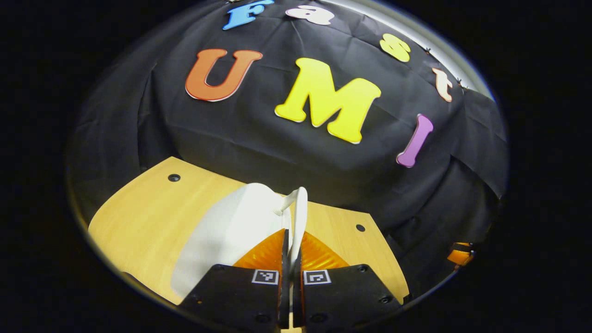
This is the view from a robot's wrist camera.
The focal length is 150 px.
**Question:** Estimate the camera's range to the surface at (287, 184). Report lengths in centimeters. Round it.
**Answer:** 59 cm.

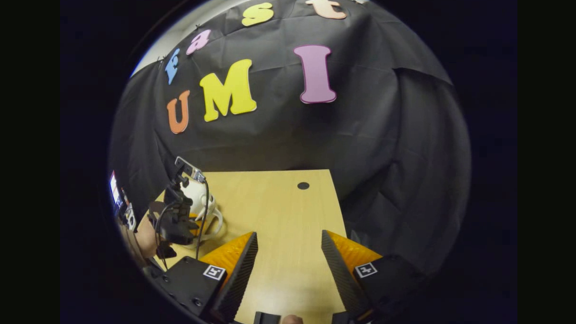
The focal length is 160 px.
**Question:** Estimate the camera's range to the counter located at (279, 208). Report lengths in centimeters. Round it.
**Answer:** 61 cm.

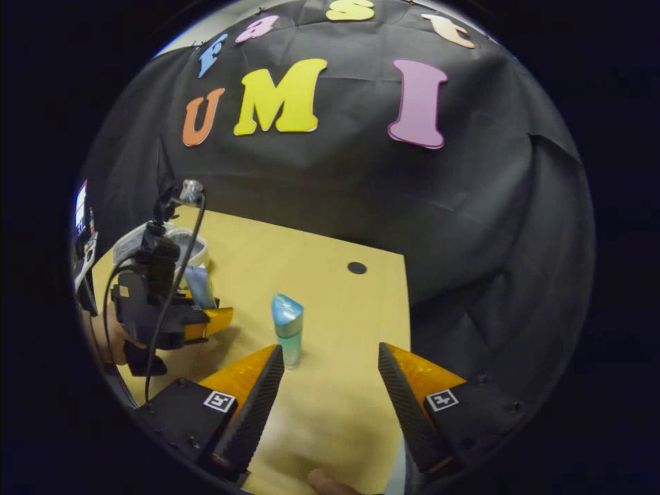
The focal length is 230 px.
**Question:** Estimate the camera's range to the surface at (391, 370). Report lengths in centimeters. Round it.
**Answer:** 11 cm.

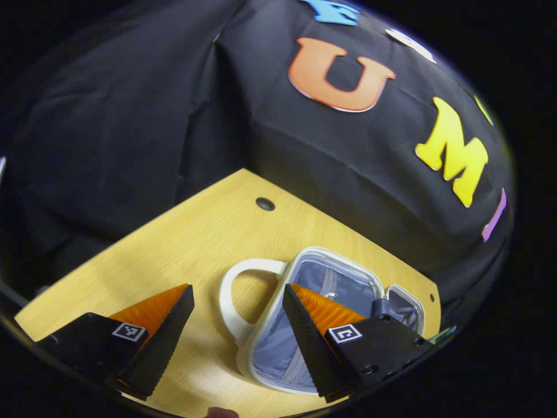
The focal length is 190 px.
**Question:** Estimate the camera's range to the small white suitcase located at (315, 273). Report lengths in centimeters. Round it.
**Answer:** 24 cm.

